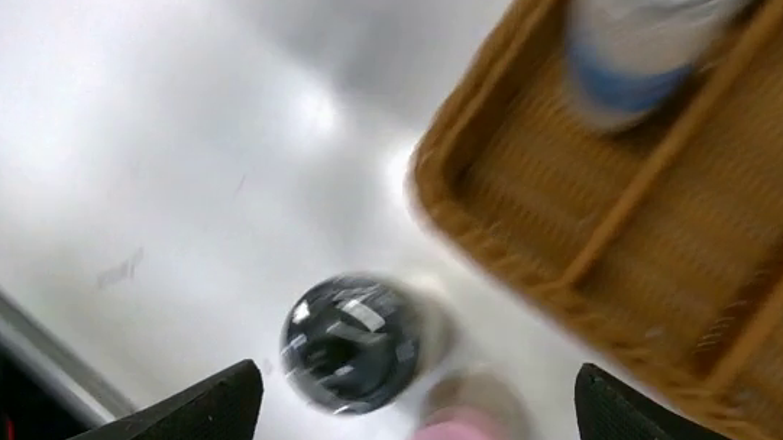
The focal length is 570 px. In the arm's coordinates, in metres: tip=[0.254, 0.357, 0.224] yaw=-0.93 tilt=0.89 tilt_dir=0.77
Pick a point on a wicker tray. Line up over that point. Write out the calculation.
Wicker tray: at (709, 240)
Spot straight below the gripper: (487, 335)
Offset right in the image ≈ 0.128 m
Offset up in the image ≈ 0.055 m
Image right, in the arm's axes = (cos(yaw), sin(yaw)) = (cos(-0.93), sin(-0.93)) = (0.598, -0.802)
Image up, in the arm's axes = (-sin(yaw), cos(yaw)) = (0.802, 0.598)
Move = offset right × image right + offset up × image up = 0.128 × (0.598, -0.802) + 0.055 × (0.802, 0.598) = (0.121, -0.070) m
New position = tip + move = (0.254, 0.357) + (0.121, -0.070) = (0.375, 0.287) m
Length of the move = √(0.121² + (-0.070)²) = 0.140 m
Already lined up (within 0.02 m)? 0.140 ≥ 0.02, so no
